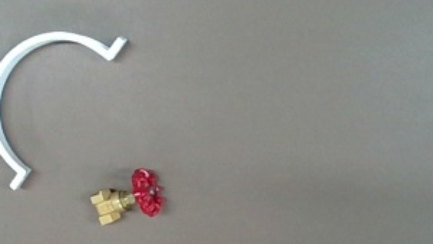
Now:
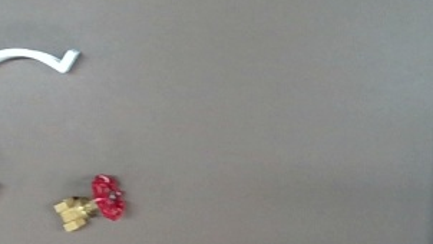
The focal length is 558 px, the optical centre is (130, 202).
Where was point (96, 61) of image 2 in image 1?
[144, 50]
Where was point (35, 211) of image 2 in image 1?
[70, 201]
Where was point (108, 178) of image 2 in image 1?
[148, 173]
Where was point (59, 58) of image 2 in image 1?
[106, 44]
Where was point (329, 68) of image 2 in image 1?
[386, 74]
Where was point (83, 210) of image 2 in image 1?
[120, 203]
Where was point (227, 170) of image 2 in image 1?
[271, 172]
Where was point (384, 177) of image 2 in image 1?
out of view
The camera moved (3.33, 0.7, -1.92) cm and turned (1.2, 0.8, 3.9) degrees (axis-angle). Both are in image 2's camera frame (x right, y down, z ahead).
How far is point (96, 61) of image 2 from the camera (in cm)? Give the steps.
Same point in image 1: (144, 50)
Lens distortion: small
Corrected for the turn = (144, 50) rotated by (-1.2, -0.8, -3.9) degrees = (126, 62)
Parallax in x = 126 - 96 = 30 px
Pixels from centre = 126 - 130 = -4 px
Depth = (focal length * move right - pixels from centre * move ahead) / parallax = (558 * 3.33 - (-4) * (-1.92)) / 30 = (1858.14 - 7.68) / 30 = 1850.46 / 30 = 61.7 cm
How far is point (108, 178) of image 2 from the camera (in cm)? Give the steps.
Same point in image 1: (148, 173)
Lens distortion: small
Corrected for the turn = (148, 173) rotated by (-1.2, -0.8, -3.9) degrees = (139, 184)
Parallax in x = 139 - 108 = 31 px
Pixels from centre = 139 - 130 = 9 px
Depth = (focal length * move right - pixels from centre * move ahead) / parallax = (558 * 3.33 - 9 * (-1.92)) / 31 = (1858.14 - (-17.28)) / 31 = 1875.42 / 31 = 60.5 cm
